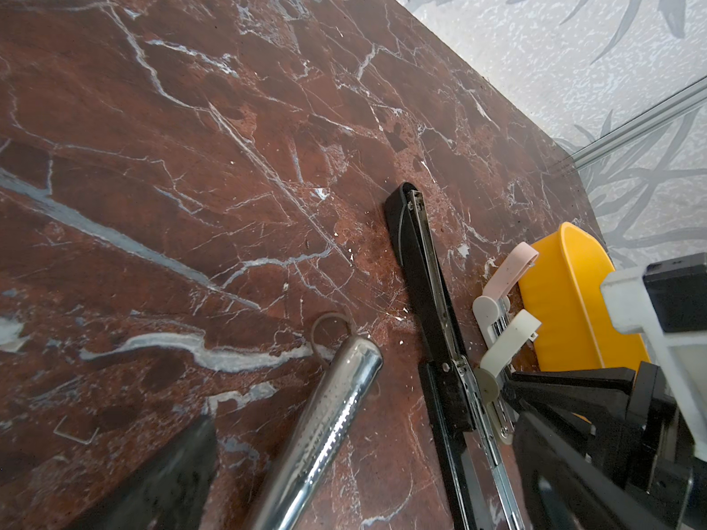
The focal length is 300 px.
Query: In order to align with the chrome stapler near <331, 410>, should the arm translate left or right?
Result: Left
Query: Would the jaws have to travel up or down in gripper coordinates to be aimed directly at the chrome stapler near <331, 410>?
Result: Down
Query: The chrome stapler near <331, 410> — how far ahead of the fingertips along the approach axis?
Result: Approximately 42 millimeters
